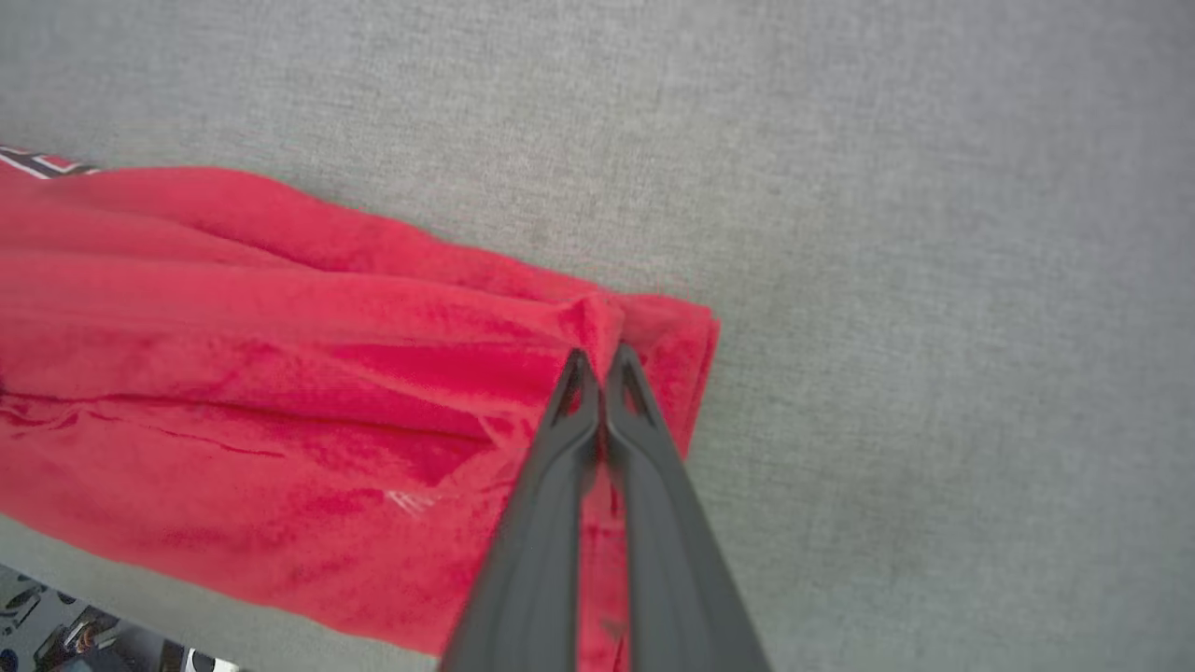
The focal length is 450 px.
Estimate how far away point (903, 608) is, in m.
0.15
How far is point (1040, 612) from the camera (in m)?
0.14
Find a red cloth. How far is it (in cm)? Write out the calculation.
Location: (234, 372)
Edge pixels: (255, 604), (370, 214)
Span in the image = √((370 - 255)² + (604 - 214)²) = 407 px
Physical span ≈ 14.3 cm
Distance from the camera = focal length × physical span / span in the image = 450 × 14.3 / 407 = 15.8 cm
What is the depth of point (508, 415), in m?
0.14
